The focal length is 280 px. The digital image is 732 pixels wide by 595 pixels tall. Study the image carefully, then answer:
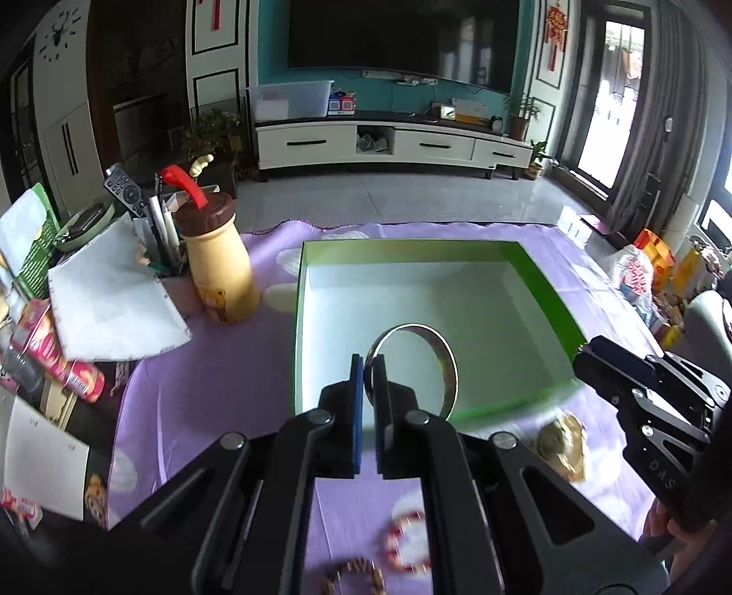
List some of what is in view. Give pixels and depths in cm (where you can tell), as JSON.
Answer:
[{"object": "thin silver metal bangle", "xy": [414, 361]}, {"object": "purple flower-printed tablecloth", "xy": [219, 380], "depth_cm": 24.7}, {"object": "red-and-white beaded bracelet", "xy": [409, 543]}, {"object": "brown wooden bead bracelet", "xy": [354, 578]}, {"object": "white floor", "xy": [347, 324], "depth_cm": 30.9}, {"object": "pale woven cuff", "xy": [561, 446], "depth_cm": 17.4}]

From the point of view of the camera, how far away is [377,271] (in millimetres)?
337

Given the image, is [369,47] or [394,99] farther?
[394,99]

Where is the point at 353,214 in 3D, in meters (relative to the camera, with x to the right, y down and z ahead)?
(-0.061, -0.376, 1.373)

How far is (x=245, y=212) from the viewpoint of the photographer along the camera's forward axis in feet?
4.459

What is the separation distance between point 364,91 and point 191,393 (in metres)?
1.990

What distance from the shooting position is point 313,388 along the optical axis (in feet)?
0.817

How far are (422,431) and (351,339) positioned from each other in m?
0.232

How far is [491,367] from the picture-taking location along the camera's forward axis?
276 millimetres

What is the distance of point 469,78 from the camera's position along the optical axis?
5.048 ft

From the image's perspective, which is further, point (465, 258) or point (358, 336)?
point (465, 258)

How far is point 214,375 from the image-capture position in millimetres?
249

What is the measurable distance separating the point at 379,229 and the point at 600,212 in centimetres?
255.7

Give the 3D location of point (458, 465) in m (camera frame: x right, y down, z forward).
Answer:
(0.021, 0.040, 0.053)

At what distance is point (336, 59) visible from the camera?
4.377 feet

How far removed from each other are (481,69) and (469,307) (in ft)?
7.090

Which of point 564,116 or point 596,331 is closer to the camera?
point 596,331

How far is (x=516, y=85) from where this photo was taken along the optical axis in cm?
160.1
